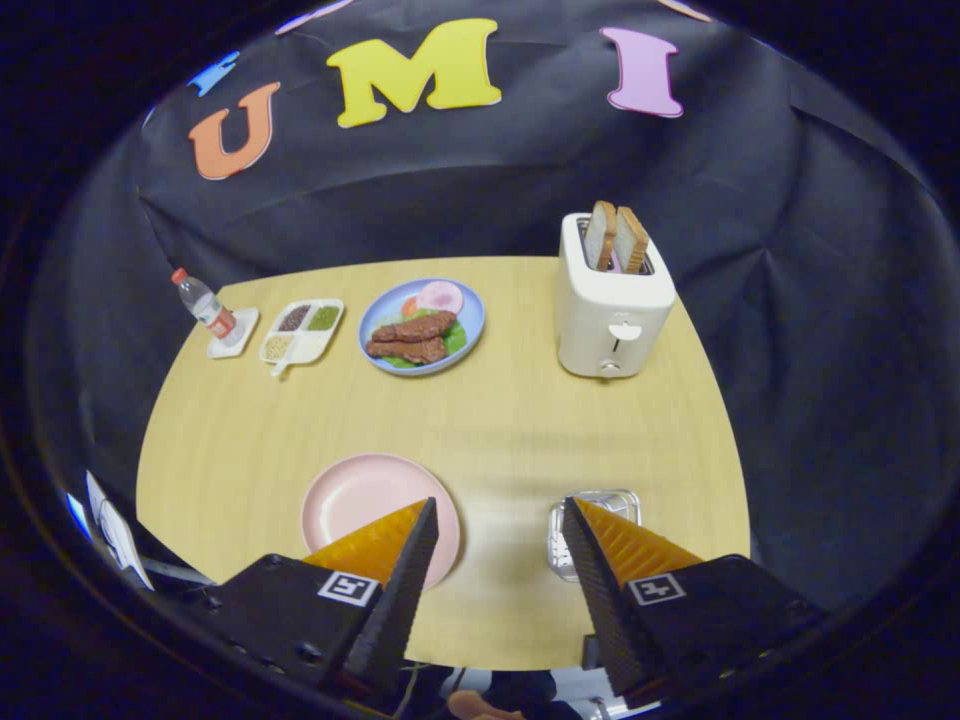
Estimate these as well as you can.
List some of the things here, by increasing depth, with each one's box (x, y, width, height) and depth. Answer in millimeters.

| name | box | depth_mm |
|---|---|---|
| silver foil tray | [547, 490, 95, 92] | 325 |
| pink plate | [301, 453, 159, 136] | 334 |
| white toaster | [555, 213, 121, 165] | 342 |
| bread slice | [615, 207, 35, 68] | 343 |
| bread slice | [583, 200, 34, 72] | 356 |
| brown meat piece | [366, 337, 82, 27] | 438 |
| brown meat piece | [371, 311, 85, 32] | 461 |
| white divided sauce dish | [259, 298, 86, 67] | 463 |
| blue plate | [358, 278, 127, 98] | 512 |

